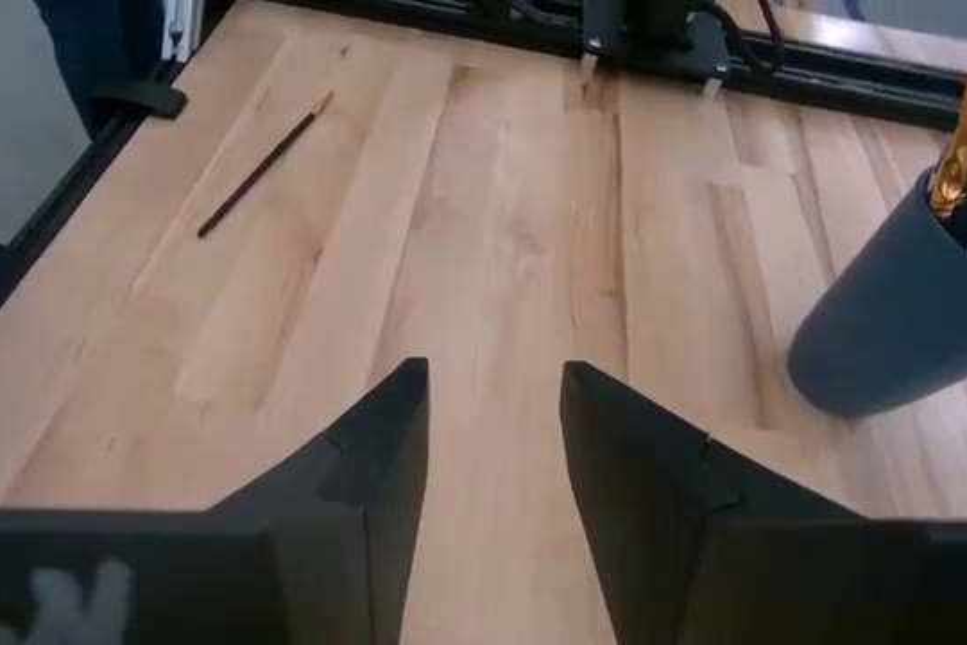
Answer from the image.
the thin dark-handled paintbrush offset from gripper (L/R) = left by 10.8cm
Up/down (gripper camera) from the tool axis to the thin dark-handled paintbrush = up
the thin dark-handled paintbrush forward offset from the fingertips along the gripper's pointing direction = 35.6cm
